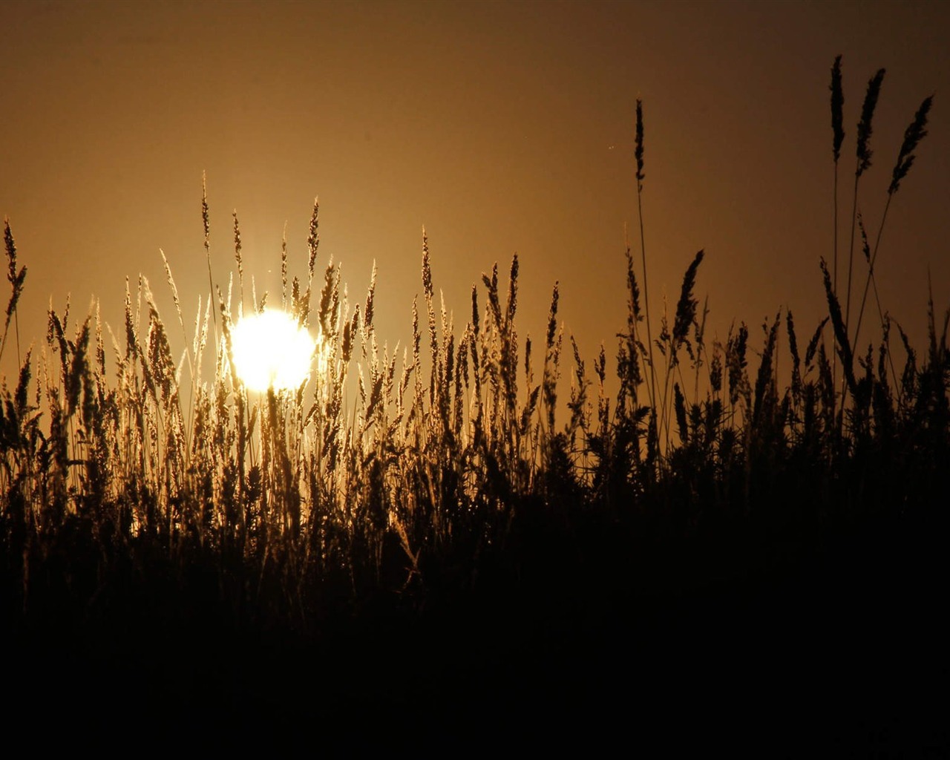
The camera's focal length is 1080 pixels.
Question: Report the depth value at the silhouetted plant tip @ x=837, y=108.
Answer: 1.33 meters

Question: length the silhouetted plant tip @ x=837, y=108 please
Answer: 0.13 meters

